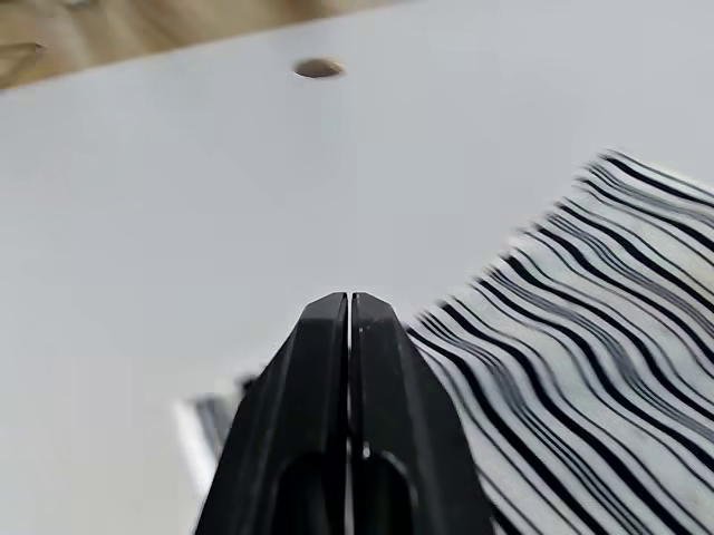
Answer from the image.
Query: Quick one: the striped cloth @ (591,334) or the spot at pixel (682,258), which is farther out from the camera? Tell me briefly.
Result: The spot at pixel (682,258).
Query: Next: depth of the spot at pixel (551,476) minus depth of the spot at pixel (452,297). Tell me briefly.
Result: Looks like -4 centimeters.
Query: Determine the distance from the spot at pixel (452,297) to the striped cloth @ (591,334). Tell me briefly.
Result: Best guess: 6 centimeters.
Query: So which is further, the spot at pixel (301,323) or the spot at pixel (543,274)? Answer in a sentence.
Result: The spot at pixel (543,274) is more distant.
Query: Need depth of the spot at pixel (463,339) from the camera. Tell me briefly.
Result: Estimated at 15 centimeters.
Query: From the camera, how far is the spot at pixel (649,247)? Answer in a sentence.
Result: It's 18 centimeters away.
